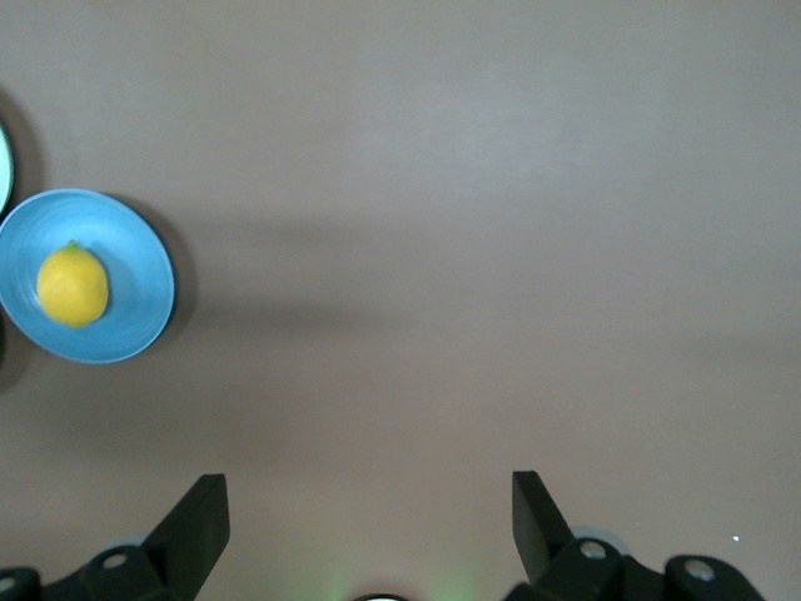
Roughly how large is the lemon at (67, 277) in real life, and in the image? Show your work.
Physical size: about 7.9 cm
Edge pixels: (53, 253), (92, 320)
Size in the image = sqrt((92 - 53)^2 + (320 - 253)^2) = 78 px
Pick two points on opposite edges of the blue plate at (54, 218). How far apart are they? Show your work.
Physical size: about 19.7 cm
Edge pixels: (87, 190), (87, 362)
Size in the image = 362 - 190 = 172 px
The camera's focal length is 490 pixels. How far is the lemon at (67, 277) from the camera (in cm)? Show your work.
Depth = focal length * physical size / size in the image = 490 * 7.9 / 78 = 49.6 cm
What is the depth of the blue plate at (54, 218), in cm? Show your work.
Depth = focal length * physical size / size in the image = 490 * 19.7 / 172 = 56.1 cm
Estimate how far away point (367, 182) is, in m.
0.533
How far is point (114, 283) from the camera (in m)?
0.549
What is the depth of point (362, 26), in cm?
49.5
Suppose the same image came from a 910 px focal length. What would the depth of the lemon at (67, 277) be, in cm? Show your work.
Depth = focal length * physical size / size in the image = 910 * 7.9 / 78 = 92.2 cm
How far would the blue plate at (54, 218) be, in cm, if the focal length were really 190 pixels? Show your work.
Depth = focal length * physical size / size in the image = 190 * 19.7 / 172 = 21.8 cm
